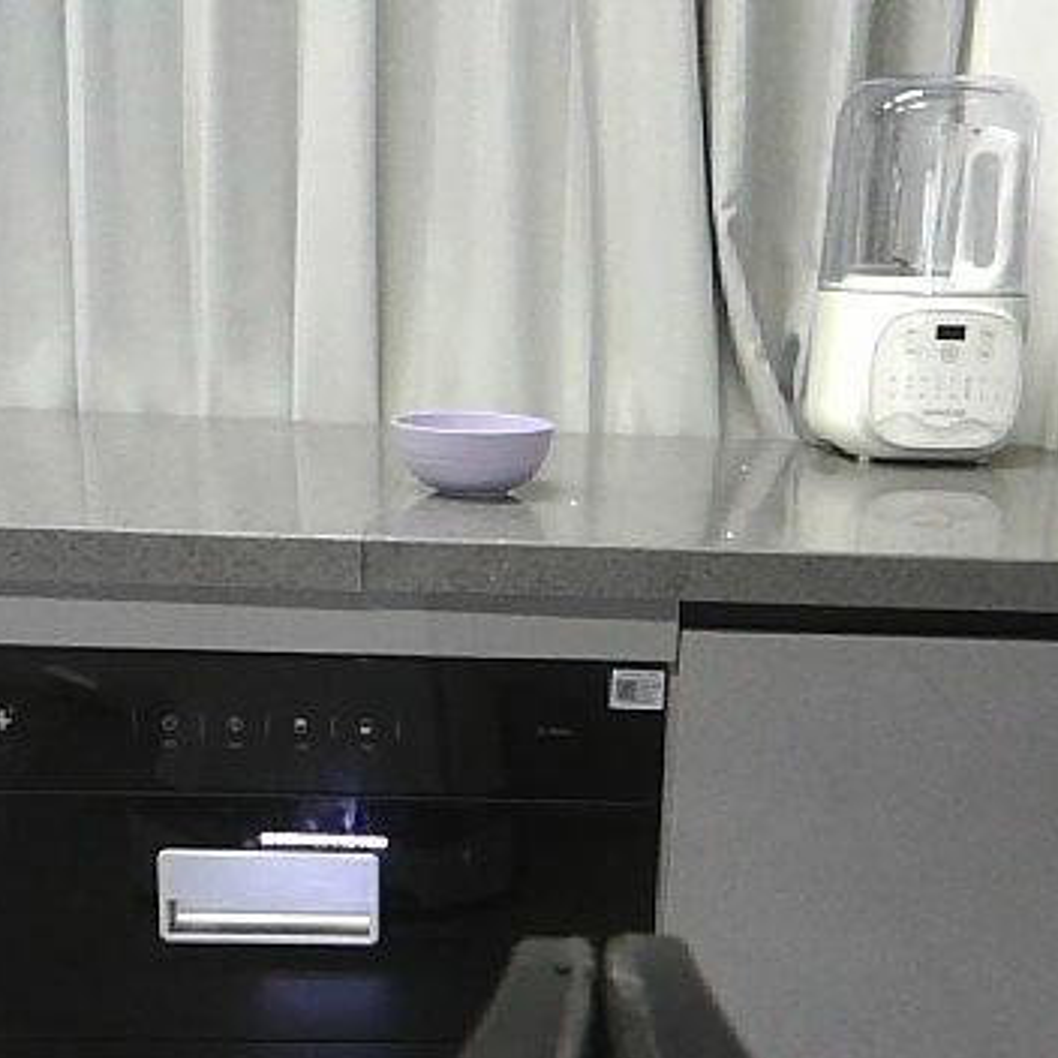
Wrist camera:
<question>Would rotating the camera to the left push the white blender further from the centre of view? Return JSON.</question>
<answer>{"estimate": "yes"}</answer>
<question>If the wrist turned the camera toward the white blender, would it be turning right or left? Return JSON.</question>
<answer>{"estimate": "right"}</answer>
